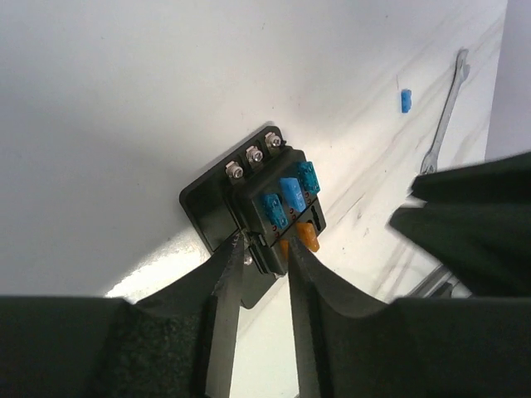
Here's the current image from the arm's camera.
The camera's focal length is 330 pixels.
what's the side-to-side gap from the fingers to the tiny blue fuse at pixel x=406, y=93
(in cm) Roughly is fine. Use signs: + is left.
-13
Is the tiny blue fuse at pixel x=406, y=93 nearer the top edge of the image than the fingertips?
yes
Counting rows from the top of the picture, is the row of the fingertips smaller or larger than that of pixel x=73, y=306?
smaller
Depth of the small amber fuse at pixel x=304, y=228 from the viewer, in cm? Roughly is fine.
17
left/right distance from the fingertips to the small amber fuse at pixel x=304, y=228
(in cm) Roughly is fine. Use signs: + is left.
-3
